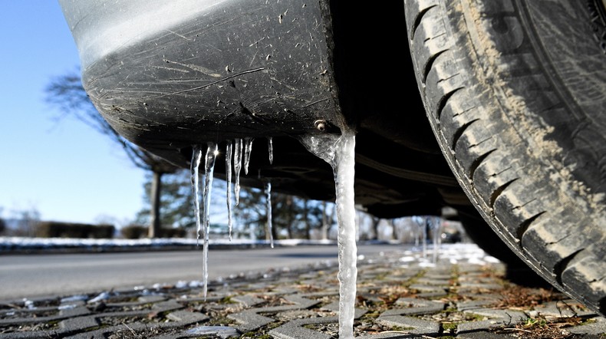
How much is the distance from the surface at (321, 87) to the paving stone at (186, 317)? No need to be exact.
66 cm
When you look at this picture and think about how far things are from the camera, which would you say is nearer, the paving stone at (186, 317) or the surface at (143, 97)?
the surface at (143, 97)
How far from the surface at (143, 97) is the surface at (328, 35)? No need to be exact.
33 cm
How far off is the surface at (266, 44) from whoever took this picture? No need to be exact.
78 cm
How far away from the viewer does the surface at (321, 87) sit? No need to be exact.
79 cm
Checking: how far is the surface at (328, 35) from my camera right now? No need to be exact.
75 cm
